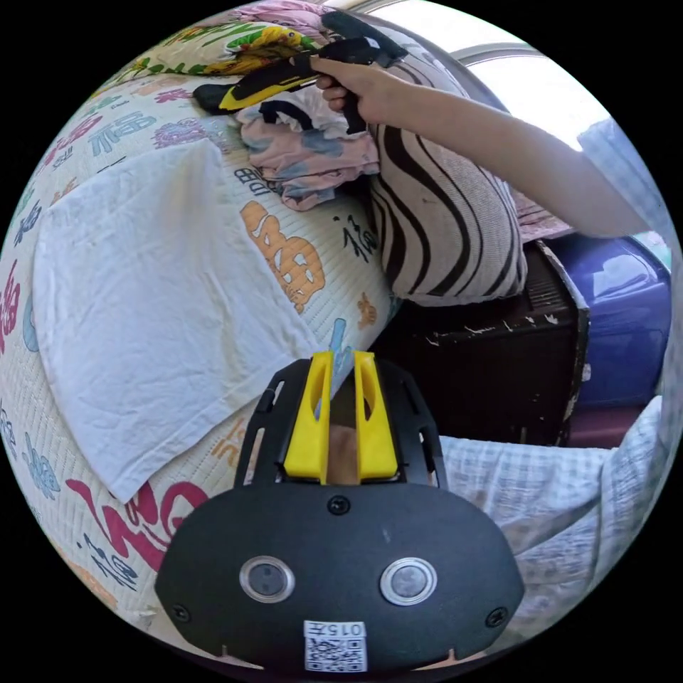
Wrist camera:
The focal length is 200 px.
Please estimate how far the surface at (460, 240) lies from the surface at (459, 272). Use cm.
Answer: around 5.3cm
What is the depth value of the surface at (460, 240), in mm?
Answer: around 264mm
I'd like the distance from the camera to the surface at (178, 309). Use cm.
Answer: around 18.9cm
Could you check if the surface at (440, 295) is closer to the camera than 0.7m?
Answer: yes
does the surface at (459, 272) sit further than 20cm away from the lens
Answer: yes
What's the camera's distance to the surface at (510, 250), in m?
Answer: around 0.281m
